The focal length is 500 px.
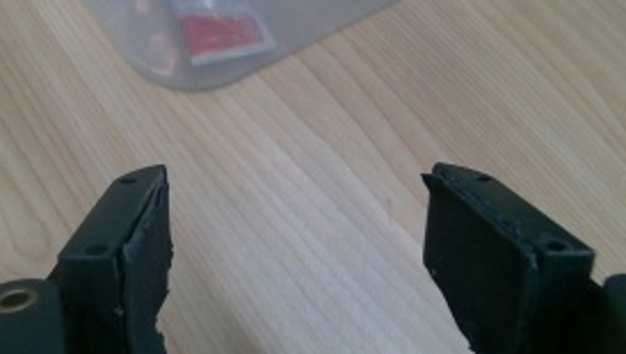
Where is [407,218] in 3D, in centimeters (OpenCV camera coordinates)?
(3.3, 1.5, 18.4)

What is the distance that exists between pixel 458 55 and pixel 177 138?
0.13 metres

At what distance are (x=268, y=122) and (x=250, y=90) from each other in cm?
1.5

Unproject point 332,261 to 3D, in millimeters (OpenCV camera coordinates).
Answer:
(6, 28, 167)

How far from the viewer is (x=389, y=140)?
0.644 ft

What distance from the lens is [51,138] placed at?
0.15 m

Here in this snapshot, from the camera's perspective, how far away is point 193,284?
150mm

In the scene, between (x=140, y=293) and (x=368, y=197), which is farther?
(x=368, y=197)

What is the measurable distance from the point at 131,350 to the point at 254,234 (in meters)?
0.09

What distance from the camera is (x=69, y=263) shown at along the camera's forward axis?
6.5 cm

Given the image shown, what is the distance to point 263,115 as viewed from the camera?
0.599 feet

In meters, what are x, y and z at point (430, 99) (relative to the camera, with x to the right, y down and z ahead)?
(0.048, -0.032, 0.212)

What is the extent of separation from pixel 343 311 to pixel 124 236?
0.338 feet

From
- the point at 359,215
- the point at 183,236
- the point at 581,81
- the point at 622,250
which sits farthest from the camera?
the point at 581,81

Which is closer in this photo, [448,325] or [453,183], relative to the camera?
[453,183]

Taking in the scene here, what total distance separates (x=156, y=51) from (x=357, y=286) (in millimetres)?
108

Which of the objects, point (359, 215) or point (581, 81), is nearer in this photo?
point (359, 215)

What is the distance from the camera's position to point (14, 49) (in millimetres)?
162

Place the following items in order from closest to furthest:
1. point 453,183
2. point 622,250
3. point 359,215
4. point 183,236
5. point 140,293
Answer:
point 140,293
point 453,183
point 183,236
point 359,215
point 622,250

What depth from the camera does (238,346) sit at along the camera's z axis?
5.77 inches

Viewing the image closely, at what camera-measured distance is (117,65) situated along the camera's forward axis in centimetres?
17.2

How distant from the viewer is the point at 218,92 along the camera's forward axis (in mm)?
180
